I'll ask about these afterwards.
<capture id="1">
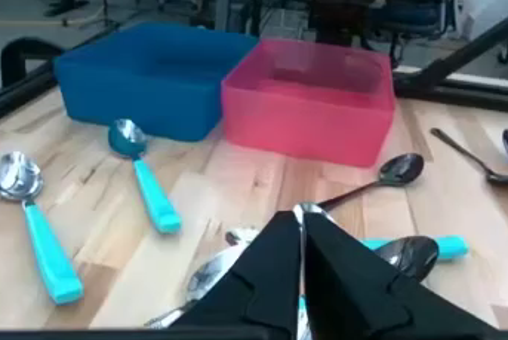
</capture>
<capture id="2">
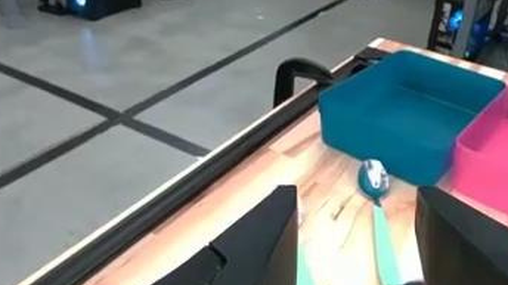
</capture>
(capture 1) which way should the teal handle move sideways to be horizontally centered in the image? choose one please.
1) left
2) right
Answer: 2
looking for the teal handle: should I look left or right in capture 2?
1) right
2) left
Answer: 1
